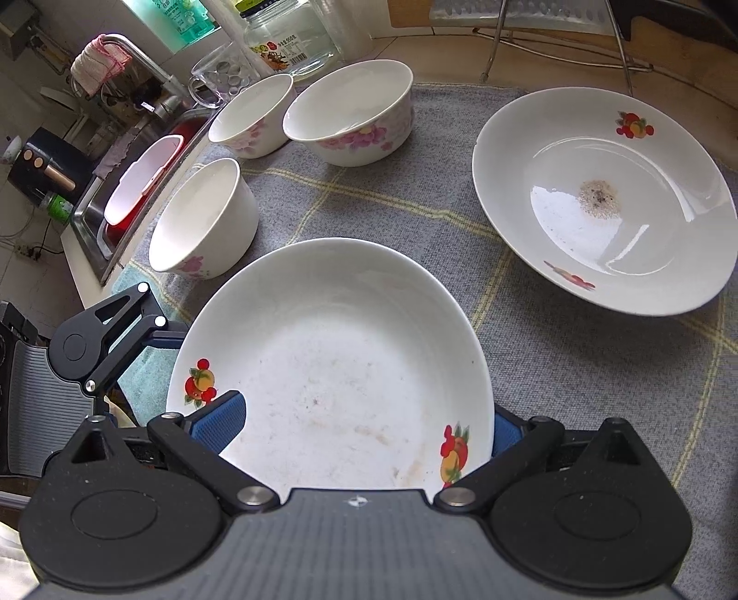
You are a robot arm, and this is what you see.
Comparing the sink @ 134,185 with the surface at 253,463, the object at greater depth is the sink @ 134,185.
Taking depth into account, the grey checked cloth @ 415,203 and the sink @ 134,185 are 62 centimeters apart.
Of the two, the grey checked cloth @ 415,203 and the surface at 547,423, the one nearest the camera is the surface at 547,423.
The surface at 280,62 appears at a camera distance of 36 centimeters.
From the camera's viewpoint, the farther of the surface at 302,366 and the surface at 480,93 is the surface at 480,93.
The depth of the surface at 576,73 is 21 centimeters.
